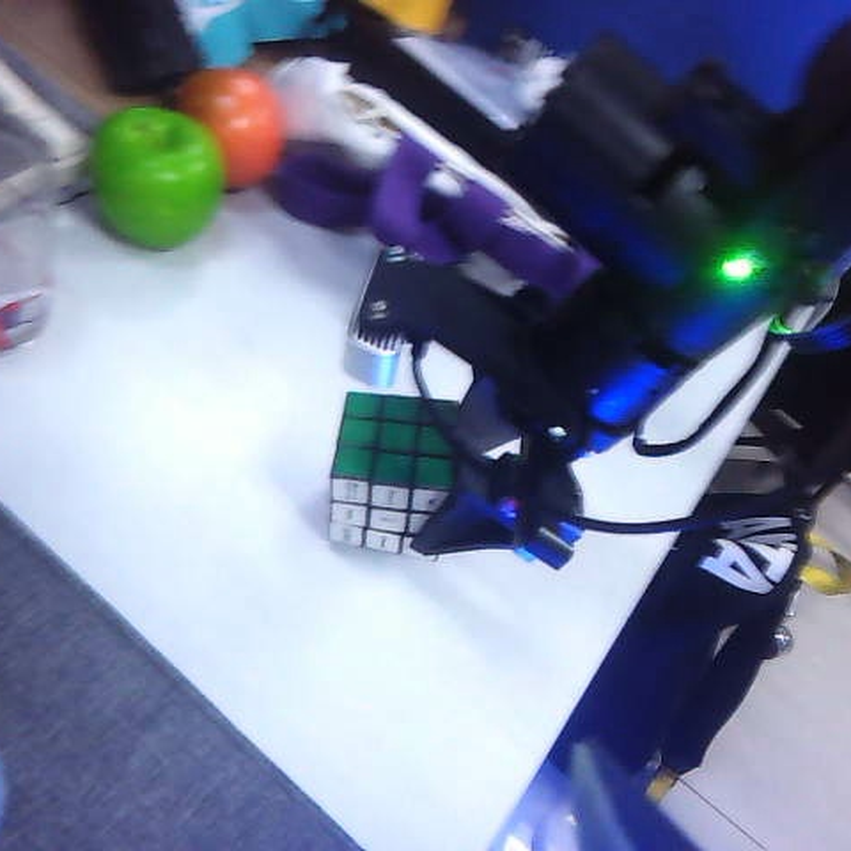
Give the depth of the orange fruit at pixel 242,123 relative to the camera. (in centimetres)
52.3 cm
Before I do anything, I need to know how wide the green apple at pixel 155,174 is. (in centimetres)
7.7 cm
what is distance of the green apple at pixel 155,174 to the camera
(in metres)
0.464 m
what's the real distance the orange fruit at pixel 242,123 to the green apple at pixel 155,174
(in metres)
0.089 m
